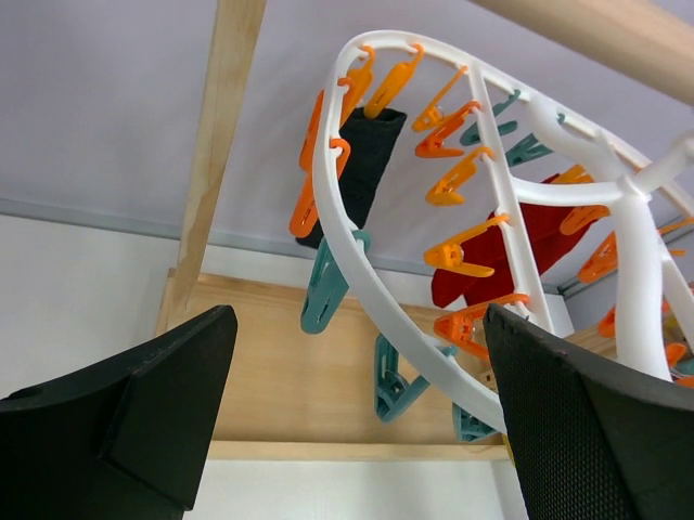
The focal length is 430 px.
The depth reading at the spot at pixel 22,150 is 526 millimetres.
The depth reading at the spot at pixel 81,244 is 601 millimetres.
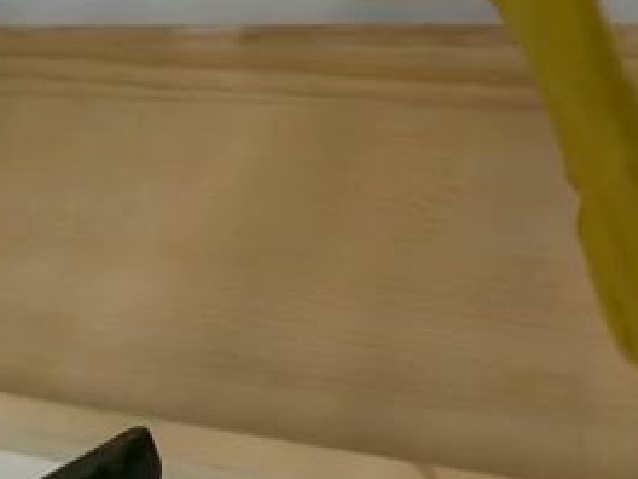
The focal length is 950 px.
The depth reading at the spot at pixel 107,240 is 541 millimetres.
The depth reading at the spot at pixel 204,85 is 561 millimetres.
